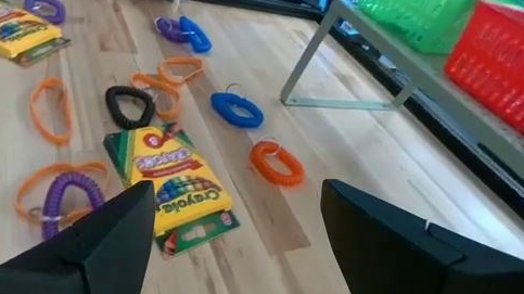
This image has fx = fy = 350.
- With the orange coil at pixel (266, 149) as reference, answer right or left: where is the red basket at pixel (498, 66) in the image?
= right
- which way does the orange coil at pixel (266, 149) need to move to get to the purple coil at pixel (37, 0)? left or right?
= left
- Does a 36 cm forward stroke of the gripper leave the fingertips short of the orange coil at pixel (266, 149)?
= No
- Should the red basket at pixel (498, 66) go down or up in the frame in order to reach the orange coil at pixel (266, 149)?
= down
- Toward the red basket at pixel (498, 66), does the purple coil at pixel (37, 0) need to move up or down in the image?
= down
- With the camera as the reference point, is the purple coil at pixel (37, 0) farther or closer than the red basket at pixel (498, 66)?
= farther
